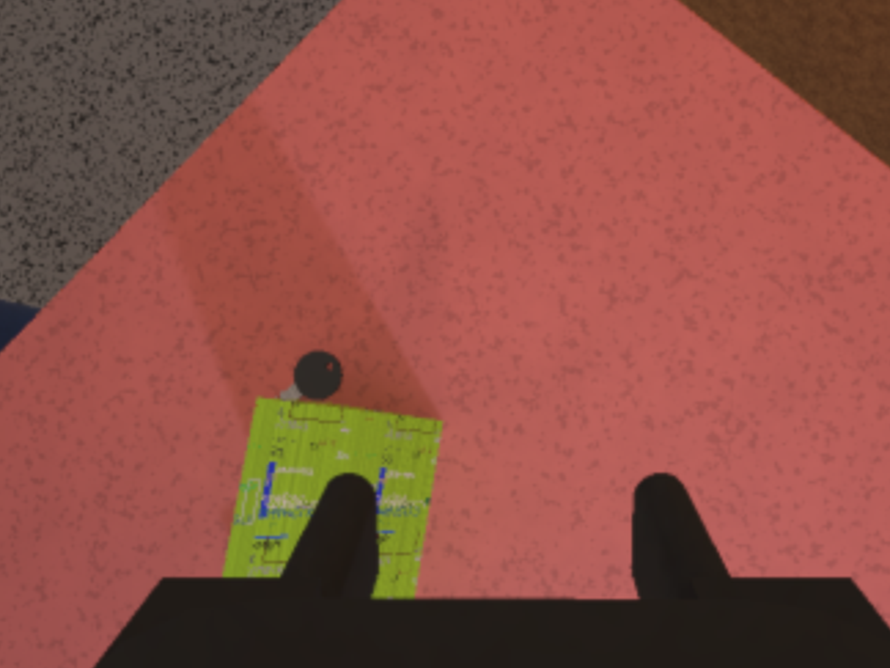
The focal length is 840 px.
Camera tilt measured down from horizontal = 79°
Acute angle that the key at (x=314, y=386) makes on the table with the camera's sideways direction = 52°
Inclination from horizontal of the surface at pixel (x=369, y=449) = 61°
